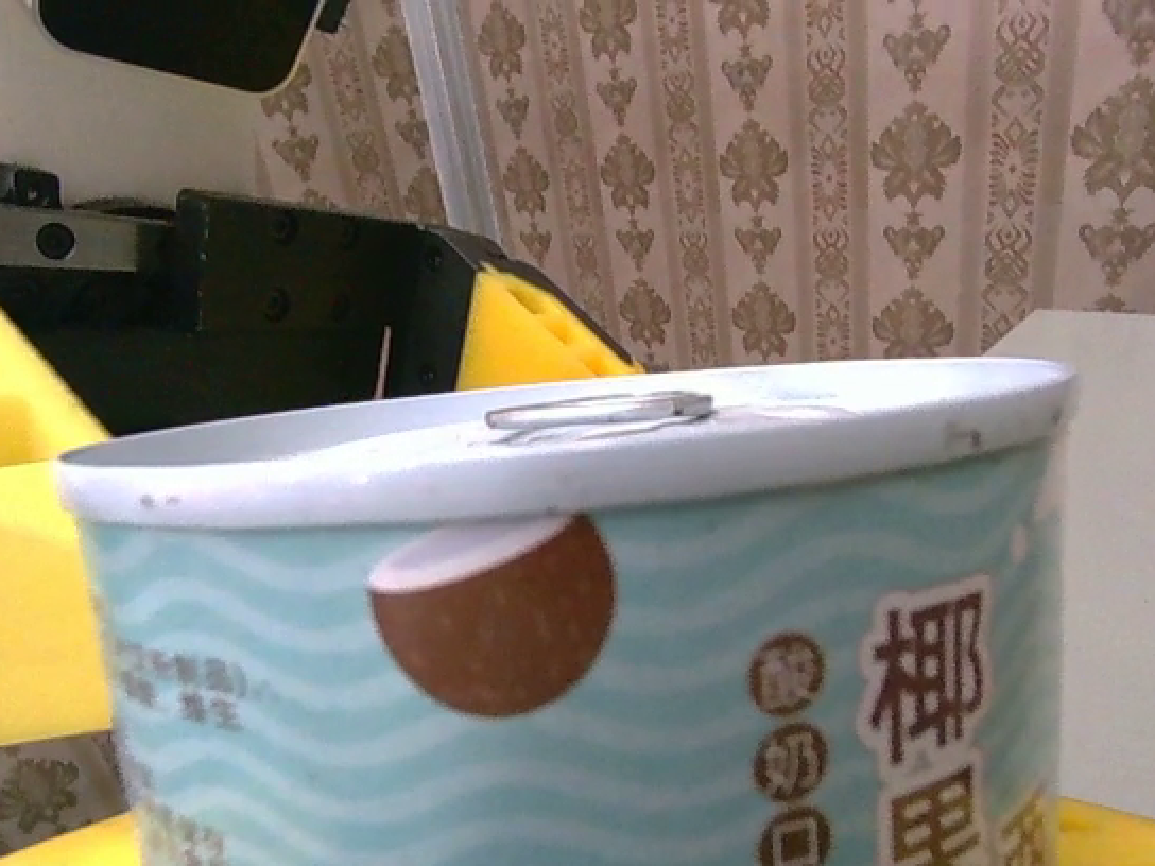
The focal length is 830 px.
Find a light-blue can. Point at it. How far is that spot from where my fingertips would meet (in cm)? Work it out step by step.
Where the fingertips would meet: pixel (617, 824), depth ≈ 9.3 cm
Light-blue can: pixel (608, 695), depth ≈ 4.4 cm
Ahead = object depth − fingertip depth = 4.4 − 9.3 = -4.9 cm
Right of the fingertips ≈ -0.1 cm
Down from the fingertips ≈ -2.6 cm
Straight-line distance = √(ahead² + right² + down²) = √((-4.9)² + (-0.1)² + (-2.6)²) = 5.5 cm
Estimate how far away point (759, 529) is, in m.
0.044
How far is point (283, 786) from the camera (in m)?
0.048
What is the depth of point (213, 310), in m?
0.151
